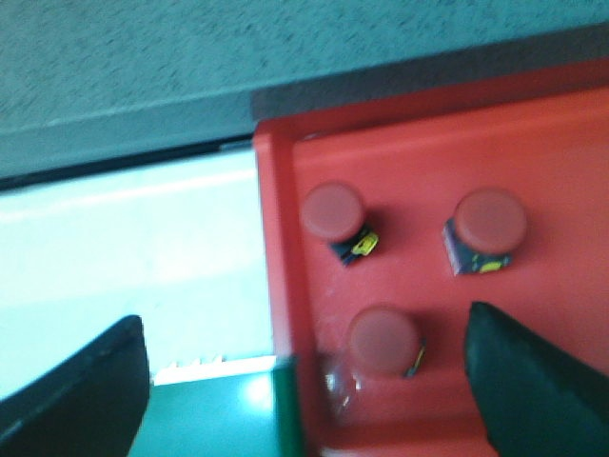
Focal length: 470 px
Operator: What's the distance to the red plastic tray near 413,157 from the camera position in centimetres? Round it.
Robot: The estimated depth of the red plastic tray near 413,157 from the camera is 35 cm.
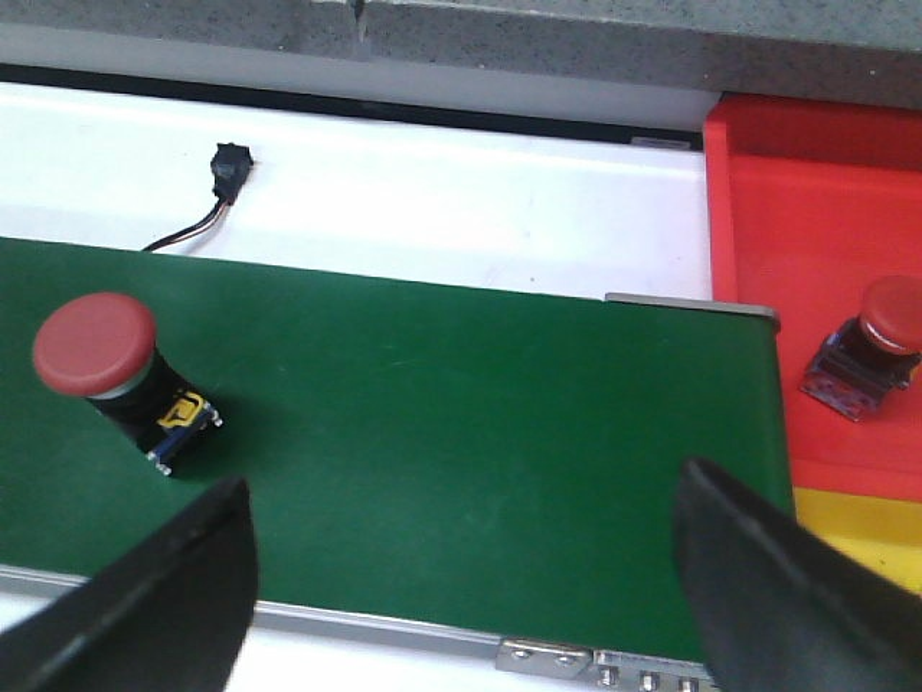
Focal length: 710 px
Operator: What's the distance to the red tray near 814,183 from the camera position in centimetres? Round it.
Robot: The estimated depth of the red tray near 814,183 from the camera is 45 cm.
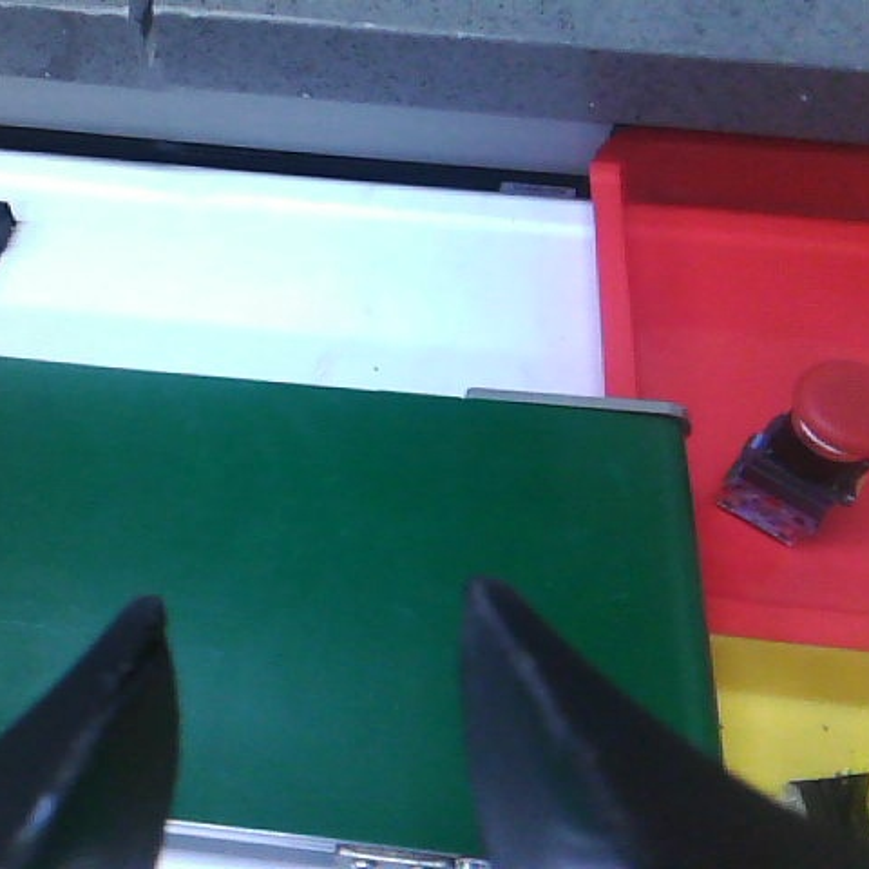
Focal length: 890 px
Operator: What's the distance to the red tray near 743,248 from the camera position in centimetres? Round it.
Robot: The estimated depth of the red tray near 743,248 from the camera is 45 cm.
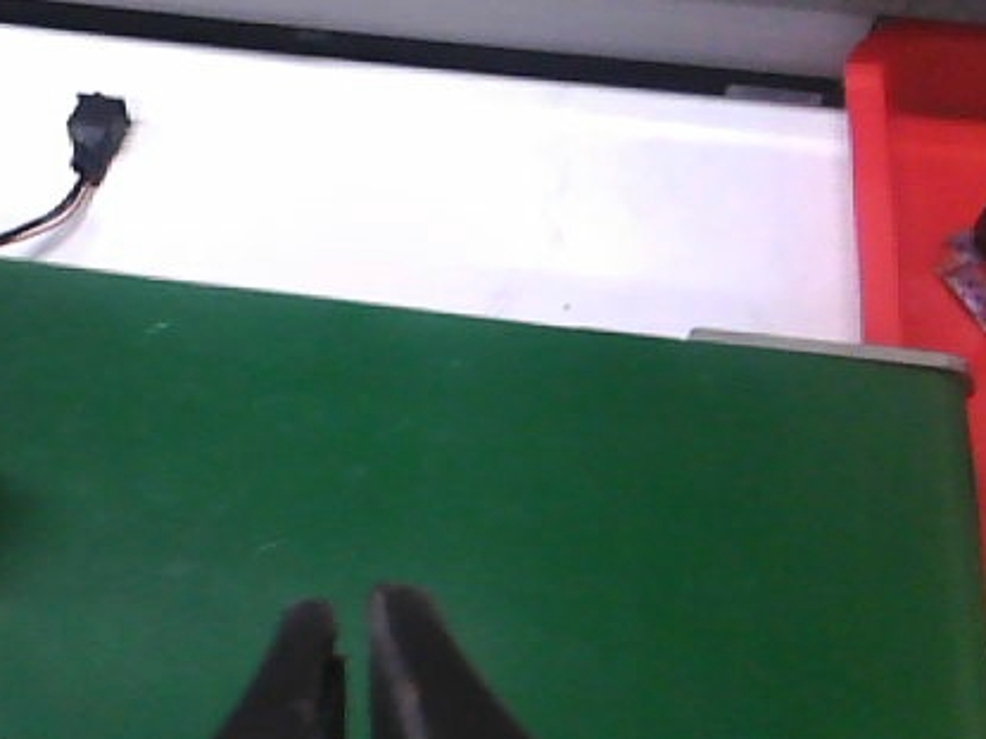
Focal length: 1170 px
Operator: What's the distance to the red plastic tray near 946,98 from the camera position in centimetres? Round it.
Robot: The estimated depth of the red plastic tray near 946,98 from the camera is 46 cm.
